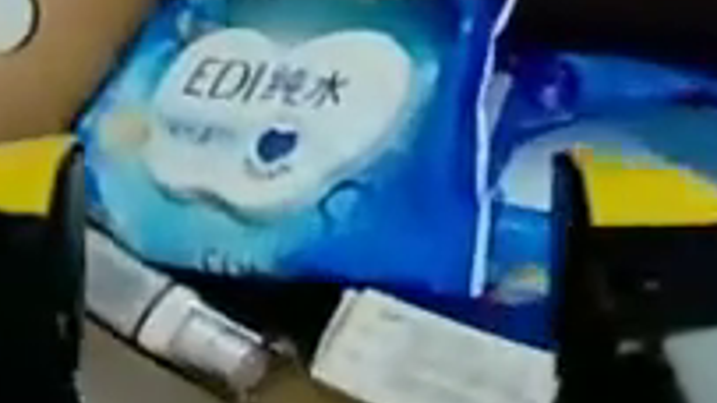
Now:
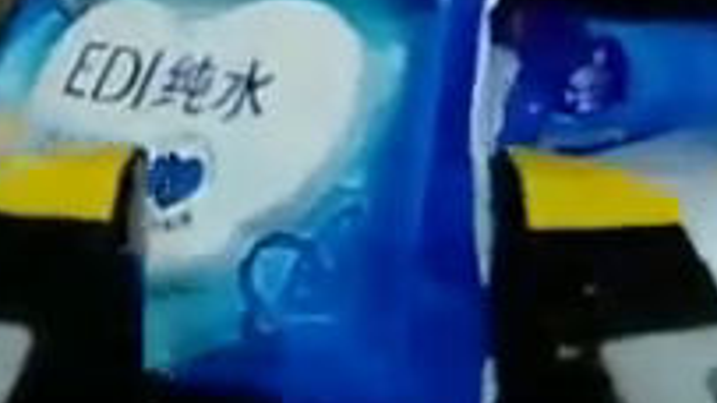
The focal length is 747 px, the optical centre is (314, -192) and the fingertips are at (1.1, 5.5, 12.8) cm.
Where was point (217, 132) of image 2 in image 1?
[307, 115]
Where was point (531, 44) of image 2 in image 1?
[520, 65]
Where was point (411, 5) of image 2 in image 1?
[444, 37]
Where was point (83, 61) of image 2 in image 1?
[200, 71]
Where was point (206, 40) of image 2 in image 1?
[299, 56]
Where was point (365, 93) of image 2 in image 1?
[410, 93]
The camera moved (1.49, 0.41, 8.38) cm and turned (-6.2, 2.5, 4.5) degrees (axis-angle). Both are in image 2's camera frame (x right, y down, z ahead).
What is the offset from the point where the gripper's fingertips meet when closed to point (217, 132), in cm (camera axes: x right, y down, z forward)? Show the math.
In image 1: (307, 115)
Lens distortion: large, but it has little effect on this depth
Corrected for the turn = (307, 115) rotated by (6.2, -2.5, -4.5) degrees = (295, 25)
Shift in y = 25 - 132 = -107 px
Pixels from centre = 25 - (-192) = 217 px
Depth = (focal length * move down - pixels from centre * move ahead) / shift = (747 * 0.41 - 217 * 8.38) / (-107) = (306.27 - 1818.46) / (-107) = -1512.19 / (-107) = 14.1 cm
Right of the camera: about -2.0 cm
Down from the camera: about 6.6 cm
From the fingertips = (right, down, depth) - fingertips = (-2.0, 6.6, 14.1) - (1.1, 5.5, 12.8) = (-3.1, 1.1, 1.3) cm
Would the fingertips close on that exact spot? maybe
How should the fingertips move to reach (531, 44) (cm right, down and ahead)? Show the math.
In image 1: (520, 65)
Lens distortion: too large to triangulate
Estimated depth: about 14.2 cm
Right of the camera: about 4.4 cm
Down from the camera: about 4.8 cm
From the fingertips = (right, down, depth) - fingertips = (4.4, 4.8, 14.2) - (1.1, 5.5, 12.8) = (3.3, -0.7, 1.4) cm
Would the fingertips close on that exact spot? maybe
